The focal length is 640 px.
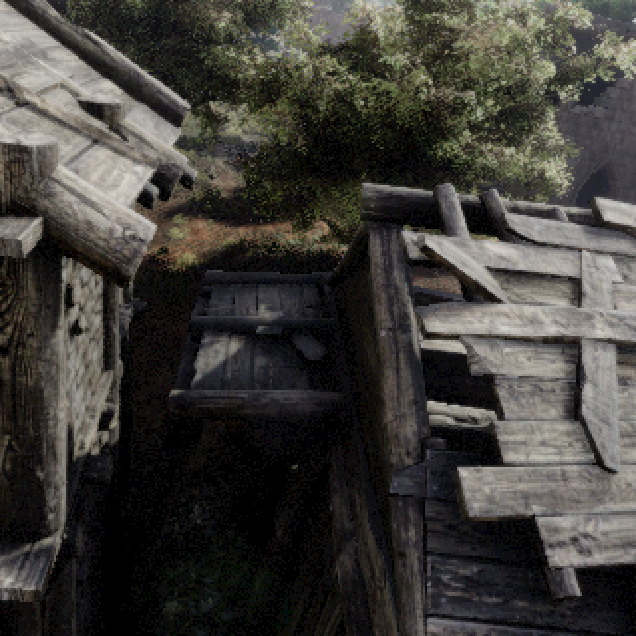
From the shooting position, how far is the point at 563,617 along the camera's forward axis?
5.18 meters

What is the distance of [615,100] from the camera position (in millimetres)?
24967

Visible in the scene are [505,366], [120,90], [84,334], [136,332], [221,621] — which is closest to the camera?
[505,366]

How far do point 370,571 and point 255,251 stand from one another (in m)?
14.2

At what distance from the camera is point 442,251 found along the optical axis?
5.80 meters

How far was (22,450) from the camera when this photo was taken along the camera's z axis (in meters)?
5.26

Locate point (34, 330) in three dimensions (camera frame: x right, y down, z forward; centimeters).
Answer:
(-219, 9, 494)

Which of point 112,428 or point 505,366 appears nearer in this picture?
point 505,366

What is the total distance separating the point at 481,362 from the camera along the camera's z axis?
558 centimetres

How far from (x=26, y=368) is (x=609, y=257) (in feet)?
19.5

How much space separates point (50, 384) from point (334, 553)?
3404 millimetres

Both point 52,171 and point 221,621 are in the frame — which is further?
point 221,621

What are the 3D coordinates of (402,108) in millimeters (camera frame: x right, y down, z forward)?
(1438, -3596, 10730)

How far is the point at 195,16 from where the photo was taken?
17085 millimetres

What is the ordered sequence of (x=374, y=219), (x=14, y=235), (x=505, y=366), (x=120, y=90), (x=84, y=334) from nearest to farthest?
(x=14, y=235) → (x=505, y=366) → (x=84, y=334) → (x=374, y=219) → (x=120, y=90)

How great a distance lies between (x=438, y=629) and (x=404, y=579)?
0.44 meters

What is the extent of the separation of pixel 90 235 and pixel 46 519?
2609mm

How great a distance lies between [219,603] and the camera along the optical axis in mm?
10607

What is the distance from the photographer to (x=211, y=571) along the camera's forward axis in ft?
36.2

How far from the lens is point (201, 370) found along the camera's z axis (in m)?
9.16

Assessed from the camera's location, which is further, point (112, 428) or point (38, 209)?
point (112, 428)

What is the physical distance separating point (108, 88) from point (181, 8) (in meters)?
10.2

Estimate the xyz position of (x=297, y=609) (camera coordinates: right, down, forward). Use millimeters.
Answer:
(-260, 3596, 8016)
